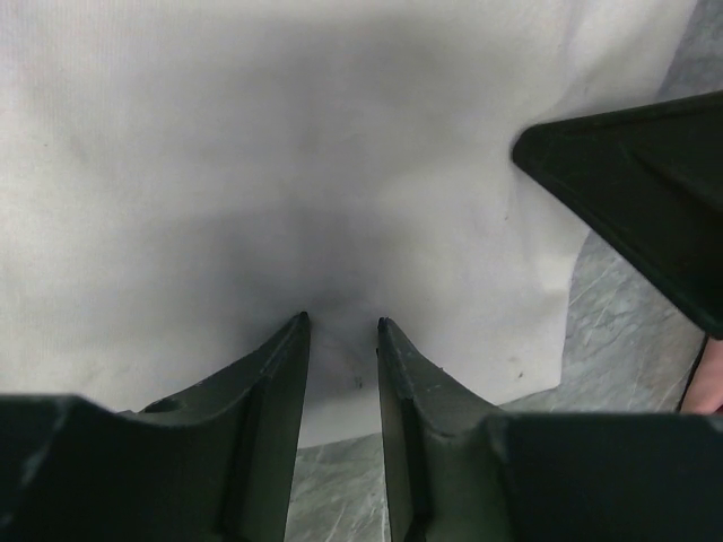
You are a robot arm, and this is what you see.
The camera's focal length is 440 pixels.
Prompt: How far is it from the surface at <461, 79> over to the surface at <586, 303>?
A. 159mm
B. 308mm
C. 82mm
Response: A

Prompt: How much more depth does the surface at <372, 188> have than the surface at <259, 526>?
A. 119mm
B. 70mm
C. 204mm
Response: B

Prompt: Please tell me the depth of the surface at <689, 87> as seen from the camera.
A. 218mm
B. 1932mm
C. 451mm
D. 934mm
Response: A

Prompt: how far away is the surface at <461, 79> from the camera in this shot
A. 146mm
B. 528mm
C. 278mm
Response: A

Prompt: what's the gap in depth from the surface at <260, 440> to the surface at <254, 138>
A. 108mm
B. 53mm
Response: B

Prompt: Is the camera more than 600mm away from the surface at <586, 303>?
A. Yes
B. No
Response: B

